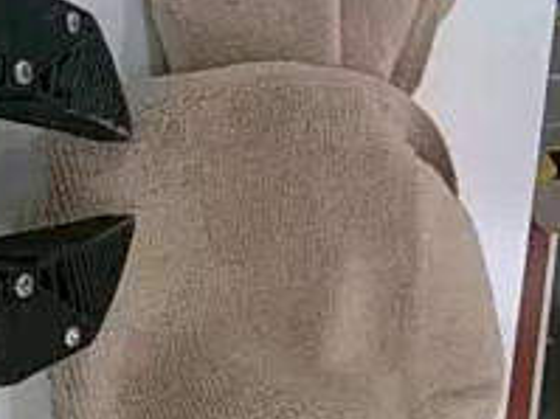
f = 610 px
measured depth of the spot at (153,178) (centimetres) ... 22.6
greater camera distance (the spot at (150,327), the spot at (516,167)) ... spot at (516,167)
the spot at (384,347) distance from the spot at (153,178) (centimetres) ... 11.7
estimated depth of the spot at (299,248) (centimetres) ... 23.8
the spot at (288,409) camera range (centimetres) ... 22.9
